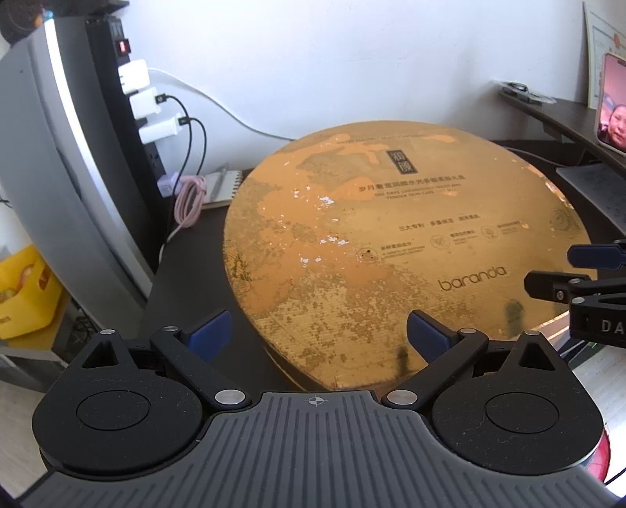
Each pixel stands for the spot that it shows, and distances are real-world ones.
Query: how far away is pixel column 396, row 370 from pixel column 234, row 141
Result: 20.2 inches
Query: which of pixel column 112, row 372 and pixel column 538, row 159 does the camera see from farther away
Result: pixel column 538, row 159
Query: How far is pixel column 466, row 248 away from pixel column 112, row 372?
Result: 9.1 inches
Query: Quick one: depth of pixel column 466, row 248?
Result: 8.3 inches
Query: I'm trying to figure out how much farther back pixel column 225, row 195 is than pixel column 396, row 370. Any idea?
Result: 12.7 inches
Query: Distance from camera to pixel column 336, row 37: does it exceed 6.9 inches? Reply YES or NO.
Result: YES
